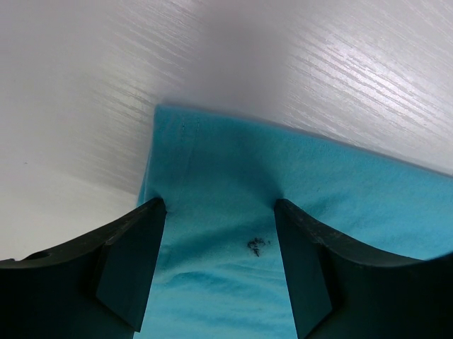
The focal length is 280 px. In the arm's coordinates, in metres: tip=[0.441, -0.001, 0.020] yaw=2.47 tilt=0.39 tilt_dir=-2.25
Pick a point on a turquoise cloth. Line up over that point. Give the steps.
Turquoise cloth: pixel (219, 169)
Where the gripper would land: (217, 202)
Offset right in the picture ≈ 0.002 m
Offset up in the picture ≈ 0.020 m
Picture right, in the arm's axes = (cos(yaw), sin(yaw)) = (cos(2.47), sin(2.47)) = (-0.783, 0.622)
Picture up, in the arm's axes = (-sin(yaw), cos(yaw)) = (-0.622, -0.783)
Move = offset right × picture right + offset up × picture up = 0.002 × (-0.783, 0.622) + 0.020 × (-0.622, -0.783) = (-0.014, -0.014) m
Target = tip + move = (0.441, -0.001) + (-0.014, -0.014) = (0.427, -0.015) m
Length of the move = √((-0.014)² + (-0.014)²) = 0.01980 m
Lined up to begin with (within 0.02 m)? 0.01980 < 0.02, so yes
